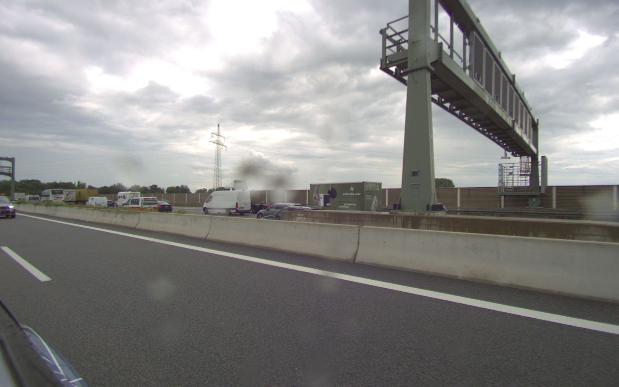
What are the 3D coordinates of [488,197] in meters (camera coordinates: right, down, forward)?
(18.26, 0.49, 31.94)

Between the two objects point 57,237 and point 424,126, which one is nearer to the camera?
point 424,126

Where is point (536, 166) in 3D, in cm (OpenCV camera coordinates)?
(1982, -215, 2751)

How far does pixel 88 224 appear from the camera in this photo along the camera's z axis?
18.0 metres

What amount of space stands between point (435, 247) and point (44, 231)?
54.7ft

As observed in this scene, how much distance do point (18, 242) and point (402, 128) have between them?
1307 centimetres

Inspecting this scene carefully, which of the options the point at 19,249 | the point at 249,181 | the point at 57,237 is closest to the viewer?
the point at 19,249

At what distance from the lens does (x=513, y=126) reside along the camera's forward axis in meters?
17.9

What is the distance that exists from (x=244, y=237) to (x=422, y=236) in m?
5.45

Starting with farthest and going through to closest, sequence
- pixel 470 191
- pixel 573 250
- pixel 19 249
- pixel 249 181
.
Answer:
pixel 249 181, pixel 470 191, pixel 19 249, pixel 573 250

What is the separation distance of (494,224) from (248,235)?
21.1ft

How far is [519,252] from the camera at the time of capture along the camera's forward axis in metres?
5.21

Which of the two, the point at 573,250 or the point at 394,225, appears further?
the point at 394,225

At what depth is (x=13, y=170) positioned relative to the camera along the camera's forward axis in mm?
55354

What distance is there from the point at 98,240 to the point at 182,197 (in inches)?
2840

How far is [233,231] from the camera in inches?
404

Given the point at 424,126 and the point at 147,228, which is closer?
the point at 424,126

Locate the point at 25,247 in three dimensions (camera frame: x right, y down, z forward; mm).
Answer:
(-8554, 1637, 9873)

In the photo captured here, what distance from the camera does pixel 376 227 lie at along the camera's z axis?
23.0ft

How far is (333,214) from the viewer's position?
31.6ft

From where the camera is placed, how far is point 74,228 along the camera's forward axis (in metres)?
15.9

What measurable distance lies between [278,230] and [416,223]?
3.64 meters

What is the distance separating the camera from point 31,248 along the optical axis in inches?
382
